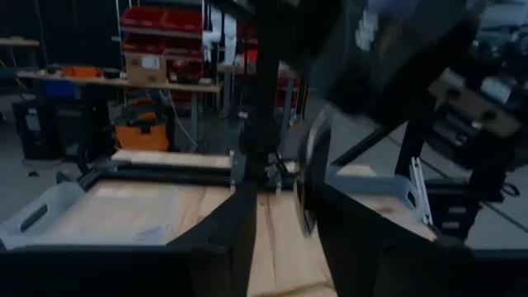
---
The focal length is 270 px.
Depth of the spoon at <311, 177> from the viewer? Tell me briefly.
The spoon at <311, 177> sits 9.8 cm from the camera.

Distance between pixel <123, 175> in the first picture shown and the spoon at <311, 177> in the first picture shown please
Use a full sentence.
The direct distance between pixel <123, 175> in the first picture shown and the spoon at <311, 177> in the first picture shown works out to 62.7 cm.

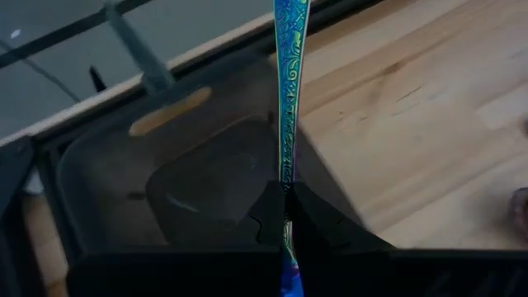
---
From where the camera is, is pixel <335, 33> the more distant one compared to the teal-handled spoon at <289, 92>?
yep

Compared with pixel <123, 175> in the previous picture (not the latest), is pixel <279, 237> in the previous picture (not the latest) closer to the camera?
yep

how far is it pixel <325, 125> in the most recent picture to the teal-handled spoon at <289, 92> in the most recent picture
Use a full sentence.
Between pixel <325, 125> in the most recent picture and the teal-handled spoon at <289, 92> in the most recent picture, the distance is 13.9 cm.

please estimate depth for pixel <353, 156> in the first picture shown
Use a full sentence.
The camera sees pixel <353, 156> in the first picture shown at a depth of 62.3 cm.

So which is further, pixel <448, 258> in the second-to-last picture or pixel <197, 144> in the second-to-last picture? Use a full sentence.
Comparing pixel <197, 144> in the second-to-last picture and pixel <448, 258> in the second-to-last picture, the more distant object is pixel <197, 144> in the second-to-last picture.

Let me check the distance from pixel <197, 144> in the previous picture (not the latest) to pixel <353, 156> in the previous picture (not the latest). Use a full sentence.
The segment joining pixel <197, 144> in the previous picture (not the latest) and pixel <353, 156> in the previous picture (not the latest) has a length of 257.8 cm.

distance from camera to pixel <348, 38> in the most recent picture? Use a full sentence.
In camera coordinates, pixel <348, 38> in the most recent picture has a depth of 25.1 cm.

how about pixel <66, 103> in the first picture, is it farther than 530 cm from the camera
nope

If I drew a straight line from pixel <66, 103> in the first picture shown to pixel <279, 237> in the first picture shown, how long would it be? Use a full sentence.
Measured in 3D, the distance from pixel <66, 103> in the first picture shown to pixel <279, 237> in the first picture shown is 287.5 cm.

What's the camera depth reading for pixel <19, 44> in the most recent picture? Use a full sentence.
In camera coordinates, pixel <19, 44> in the most recent picture has a depth of 123.8 cm.

